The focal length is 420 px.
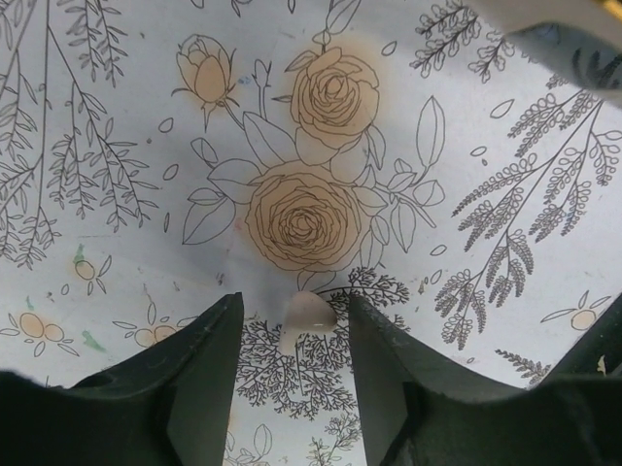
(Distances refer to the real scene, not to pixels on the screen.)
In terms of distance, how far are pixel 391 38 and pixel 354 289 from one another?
0.271 feet

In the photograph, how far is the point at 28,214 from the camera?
15.2 cm

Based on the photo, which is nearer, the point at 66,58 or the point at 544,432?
the point at 544,432

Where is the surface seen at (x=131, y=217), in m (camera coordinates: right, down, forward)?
(-0.064, -0.005, 0.148)

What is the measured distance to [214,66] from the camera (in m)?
0.124

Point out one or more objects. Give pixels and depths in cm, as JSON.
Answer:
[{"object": "loose earbud", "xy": [306, 312], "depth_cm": 15.7}]

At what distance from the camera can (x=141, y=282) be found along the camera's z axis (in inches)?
6.27

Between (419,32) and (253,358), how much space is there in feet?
0.429

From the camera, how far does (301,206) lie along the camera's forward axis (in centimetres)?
14.0

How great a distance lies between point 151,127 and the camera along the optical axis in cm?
13.4

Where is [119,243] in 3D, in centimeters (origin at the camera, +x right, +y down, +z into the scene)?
(-7.1, 0.4, 15.3)

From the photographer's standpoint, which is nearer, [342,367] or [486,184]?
[486,184]

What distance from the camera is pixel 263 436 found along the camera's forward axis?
18.8 cm

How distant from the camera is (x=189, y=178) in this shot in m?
0.140

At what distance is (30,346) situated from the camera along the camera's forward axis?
0.180m

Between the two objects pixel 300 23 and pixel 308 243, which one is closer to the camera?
pixel 300 23

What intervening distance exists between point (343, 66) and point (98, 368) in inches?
6.35

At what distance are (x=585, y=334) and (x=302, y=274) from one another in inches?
4.11
